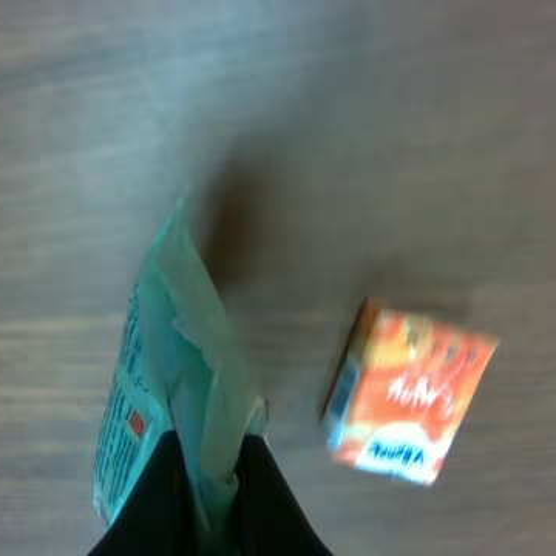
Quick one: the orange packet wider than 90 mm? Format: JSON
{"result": false}
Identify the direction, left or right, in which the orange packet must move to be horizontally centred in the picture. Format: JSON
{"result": "left"}
